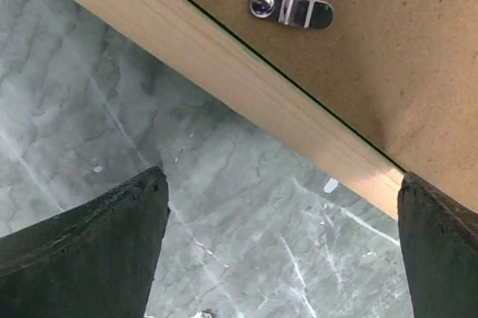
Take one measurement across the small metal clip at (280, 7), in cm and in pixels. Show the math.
Actual size ≈ 2.3 cm
Opposite edges: (250, 1), (332, 19)
Size in pixels = √((332 - 250)² + (19 - 1)²) = 84 px
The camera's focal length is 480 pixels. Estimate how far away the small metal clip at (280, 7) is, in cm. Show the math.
Depth = focal length · actual size / size in pixels = 480 · 2.3 / 84 = 13.1 cm
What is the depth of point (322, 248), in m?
0.195
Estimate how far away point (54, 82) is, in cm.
12.7
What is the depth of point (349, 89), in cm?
14.4
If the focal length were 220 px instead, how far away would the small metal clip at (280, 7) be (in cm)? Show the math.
Depth = focal length · actual size / size in pixels = 220 · 2.3 / 84 = 6.0 cm
